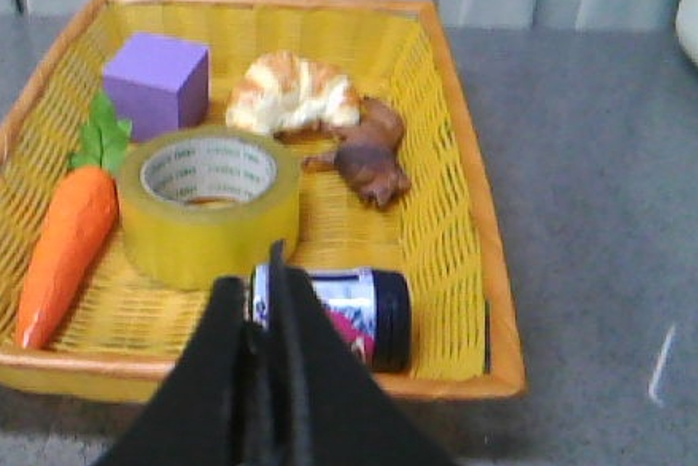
Q1. lateral delta fingertips to the toy carrot at (81,217)
(Unit: centimetres) Return JSON. Use signs: + is right.
A1. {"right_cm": -10.3}

Q2. State the lateral offset of the tape at (209,193) with respect to the gripper tips. (Unit: centimetres) Return JSON. Use signs: + is right.
A2. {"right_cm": -3.1}

Q3. In gripper-forward terms, how far away is the purple block at (159,73) from the tips (centimetres)? Return JSON.
A3. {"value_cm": 42.5}

Q4. Looking at the image, does the purple block at (159,73) sit to the right of the end effector? Return JSON.
A4. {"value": false}

Q5. What distance along the pointing axis separates the jaws from the tape at (209,193) (centimetres)? Return JSON.
A5. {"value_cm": 37.2}

Q6. Looking down the gripper's axis, how far ahead of the tips is the toy carrot at (81,217) (centimetres)? Return JSON.
A6. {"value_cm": 31.3}

